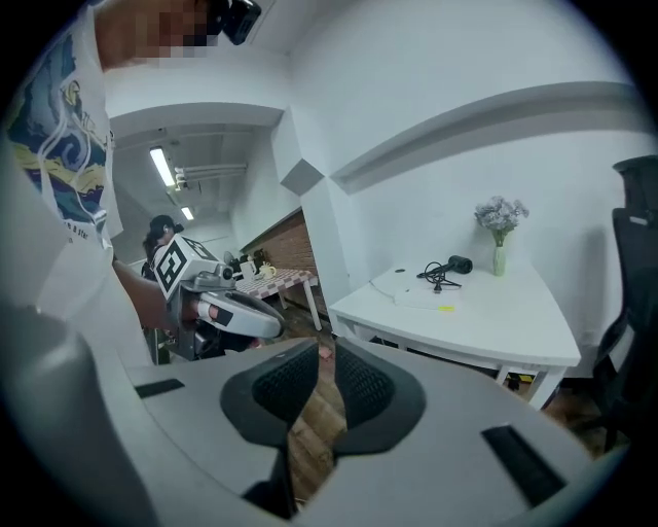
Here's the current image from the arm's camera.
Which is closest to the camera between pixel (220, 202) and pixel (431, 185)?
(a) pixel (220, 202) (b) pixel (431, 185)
(b) pixel (431, 185)
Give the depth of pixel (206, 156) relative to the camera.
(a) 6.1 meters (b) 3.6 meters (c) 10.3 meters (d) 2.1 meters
(d) 2.1 meters
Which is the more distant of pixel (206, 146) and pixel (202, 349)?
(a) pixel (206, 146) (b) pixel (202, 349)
(a) pixel (206, 146)
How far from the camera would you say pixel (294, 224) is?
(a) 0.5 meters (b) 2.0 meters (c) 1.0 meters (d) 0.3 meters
(b) 2.0 meters
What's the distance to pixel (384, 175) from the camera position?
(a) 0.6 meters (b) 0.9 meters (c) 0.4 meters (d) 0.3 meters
(b) 0.9 meters
